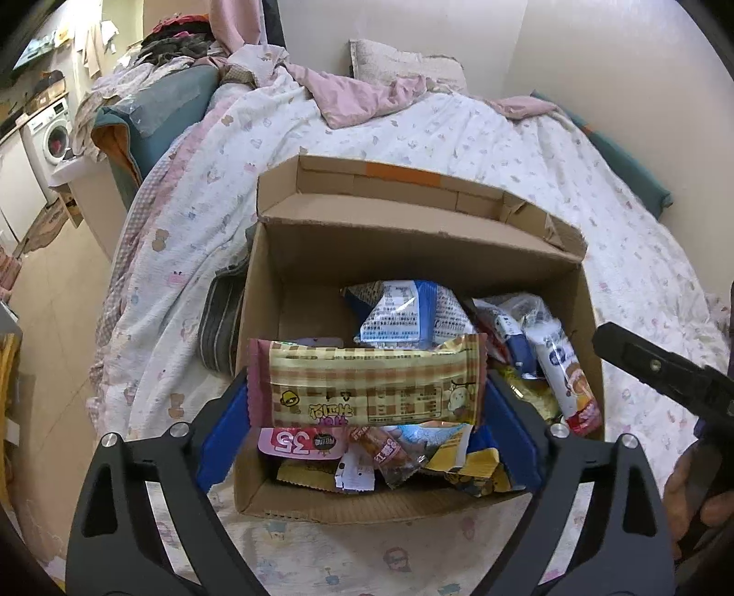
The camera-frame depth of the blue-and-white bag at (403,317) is 18.9 centimetres.
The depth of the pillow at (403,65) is 104.1 centimetres.
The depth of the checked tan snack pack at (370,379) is 9.9 centimetres.
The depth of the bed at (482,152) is 58.3 centimetres.
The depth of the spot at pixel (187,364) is 23.4 centimetres.
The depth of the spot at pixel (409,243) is 19.7 centimetres.
